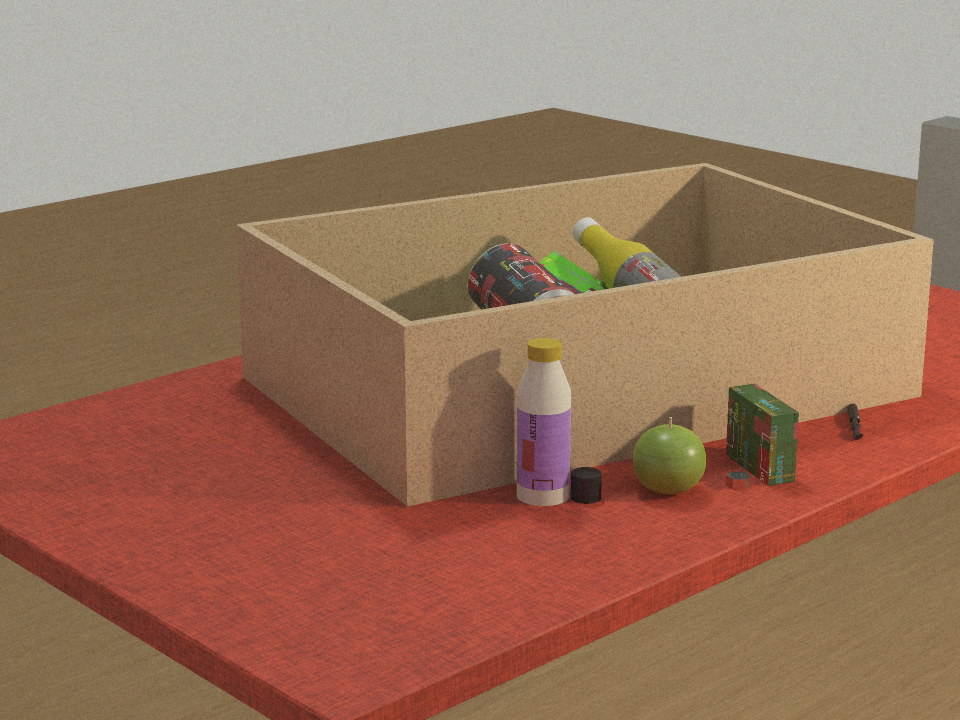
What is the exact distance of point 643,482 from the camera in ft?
5.49

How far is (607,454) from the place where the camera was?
1.75m

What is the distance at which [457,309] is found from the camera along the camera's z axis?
2086 mm

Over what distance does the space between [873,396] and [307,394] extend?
580mm

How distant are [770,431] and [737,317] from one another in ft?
0.47

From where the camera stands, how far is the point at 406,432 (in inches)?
64.47

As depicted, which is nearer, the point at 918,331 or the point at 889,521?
the point at 918,331

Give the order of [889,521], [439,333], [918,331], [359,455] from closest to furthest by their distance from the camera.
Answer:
[439,333] → [359,455] → [918,331] → [889,521]

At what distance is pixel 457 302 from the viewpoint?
2083mm

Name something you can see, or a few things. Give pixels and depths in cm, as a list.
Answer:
- nut [738,480]: 169.3 cm
- cylinder [586,485]: 165.9 cm

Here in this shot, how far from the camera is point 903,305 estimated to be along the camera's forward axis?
188.2 cm

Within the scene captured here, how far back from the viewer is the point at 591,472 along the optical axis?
167.1cm

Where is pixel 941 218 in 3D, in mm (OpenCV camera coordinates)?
(1104, -339, 4412)

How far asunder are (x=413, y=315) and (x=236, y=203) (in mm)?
4645

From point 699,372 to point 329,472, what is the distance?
14.49 inches

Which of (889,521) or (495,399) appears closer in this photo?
(495,399)

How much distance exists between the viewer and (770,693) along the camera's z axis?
324.5 centimetres

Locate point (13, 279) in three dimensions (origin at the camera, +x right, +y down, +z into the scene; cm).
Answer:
(-144.2, -24.9, 569.9)
